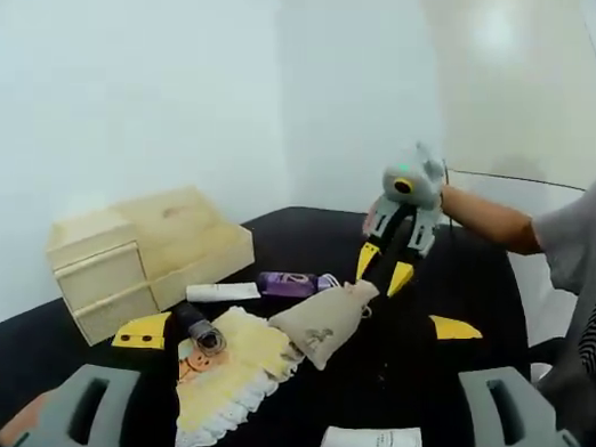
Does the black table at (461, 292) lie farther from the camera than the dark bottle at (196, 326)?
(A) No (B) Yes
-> B
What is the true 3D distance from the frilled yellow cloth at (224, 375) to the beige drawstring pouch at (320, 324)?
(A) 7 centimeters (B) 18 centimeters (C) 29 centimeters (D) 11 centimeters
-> D
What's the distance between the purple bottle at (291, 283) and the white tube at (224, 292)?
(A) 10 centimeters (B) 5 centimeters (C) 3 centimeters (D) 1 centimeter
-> A
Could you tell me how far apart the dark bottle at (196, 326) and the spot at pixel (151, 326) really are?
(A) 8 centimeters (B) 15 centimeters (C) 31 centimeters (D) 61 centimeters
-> B
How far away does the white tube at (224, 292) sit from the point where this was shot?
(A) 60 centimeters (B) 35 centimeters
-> B
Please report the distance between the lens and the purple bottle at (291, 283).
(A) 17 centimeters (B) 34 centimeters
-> B
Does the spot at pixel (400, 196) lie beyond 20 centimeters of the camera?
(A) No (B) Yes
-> B
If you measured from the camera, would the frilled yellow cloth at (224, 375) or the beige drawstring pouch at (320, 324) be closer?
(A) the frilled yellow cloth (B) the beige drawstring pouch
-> A
